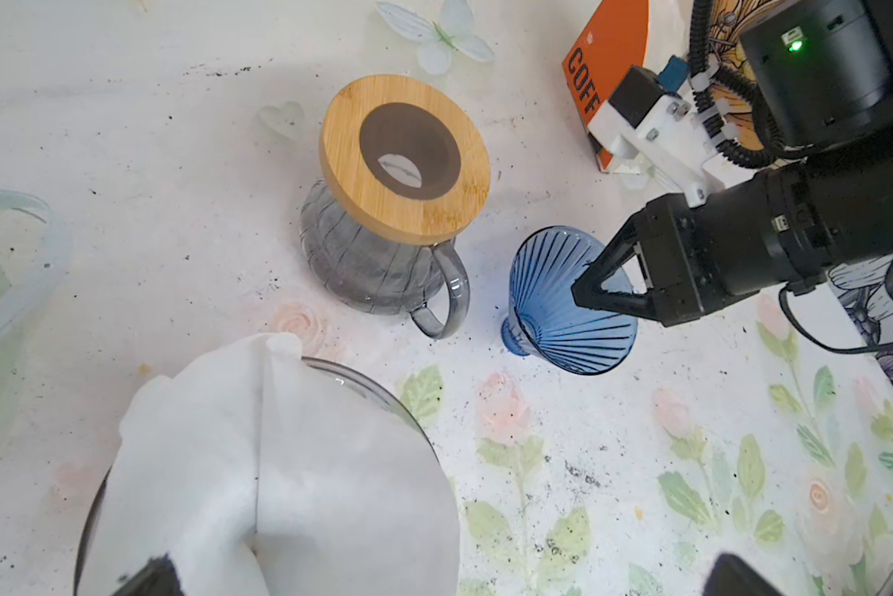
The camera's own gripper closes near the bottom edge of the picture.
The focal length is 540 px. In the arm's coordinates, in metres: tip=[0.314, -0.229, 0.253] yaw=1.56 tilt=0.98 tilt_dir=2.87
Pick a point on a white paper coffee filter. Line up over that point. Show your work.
White paper coffee filter: pixel (289, 490)
Going straight down, the gripper lands at: (320, 585)
Offset right in the picture ≈ -0.014 m
Offset up in the picture ≈ 0.031 m
Picture right, in the arm's axes = (cos(yaw), sin(yaw)) = (cos(1.56), sin(1.56)) = (0.011, 1.000)
Picture up, in the arm's axes = (-sin(yaw), cos(yaw)) = (-1.000, 0.011)
Move = offset right × picture right + offset up × picture up = -0.014 × (0.011, 1.000) + 0.031 × (-1.000, 0.011) = (-0.031, -0.014) m
Target = tip + move = (0.314, -0.229) + (-0.031, -0.014) = (0.283, -0.243) m
Distance to move = √((-0.031)² + (-0.014)²) = 0.034 m
Already lined up (within 0.02 m)? 0.034 ≥ 0.02, so no
